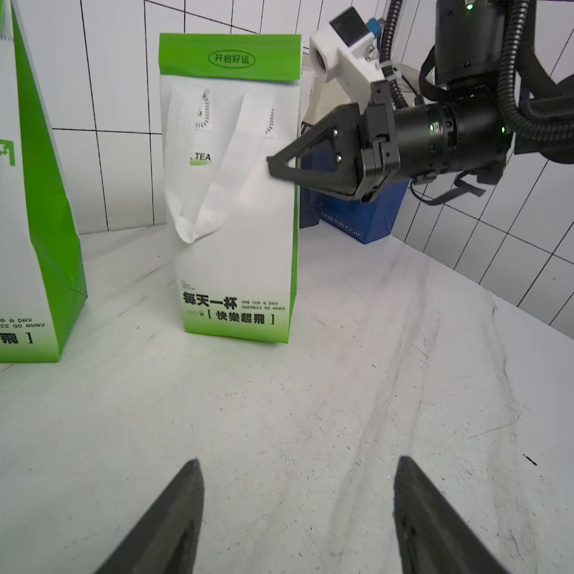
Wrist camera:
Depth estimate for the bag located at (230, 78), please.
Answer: 26.5 cm
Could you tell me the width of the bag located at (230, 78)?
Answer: 11.9 cm
